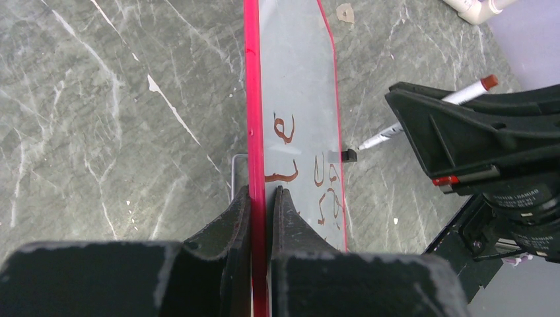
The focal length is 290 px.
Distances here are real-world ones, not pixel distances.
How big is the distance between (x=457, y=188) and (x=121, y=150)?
33.5 cm

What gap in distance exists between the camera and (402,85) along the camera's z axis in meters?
0.24

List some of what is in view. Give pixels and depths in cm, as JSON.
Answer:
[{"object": "whiteboard", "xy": [297, 79], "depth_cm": 20.3}]

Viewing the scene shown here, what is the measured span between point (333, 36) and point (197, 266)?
442mm

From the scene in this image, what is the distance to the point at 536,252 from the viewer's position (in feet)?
0.85

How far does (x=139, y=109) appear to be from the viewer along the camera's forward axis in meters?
0.32

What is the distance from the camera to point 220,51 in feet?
1.19

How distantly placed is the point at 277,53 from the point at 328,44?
8.45 inches

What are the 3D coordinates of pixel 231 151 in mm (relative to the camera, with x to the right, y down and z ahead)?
(-60, -11, 357)

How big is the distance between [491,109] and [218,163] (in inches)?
10.88

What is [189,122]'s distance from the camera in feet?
1.12

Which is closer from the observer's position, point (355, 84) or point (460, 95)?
point (460, 95)

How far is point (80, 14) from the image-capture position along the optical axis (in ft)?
1.02

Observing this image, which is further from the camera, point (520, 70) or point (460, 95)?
point (520, 70)

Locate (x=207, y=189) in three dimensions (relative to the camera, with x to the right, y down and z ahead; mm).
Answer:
(-86, 35, 343)

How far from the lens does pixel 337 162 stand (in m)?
0.35

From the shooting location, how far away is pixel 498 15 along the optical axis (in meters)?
0.57

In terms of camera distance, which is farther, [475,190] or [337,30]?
[337,30]
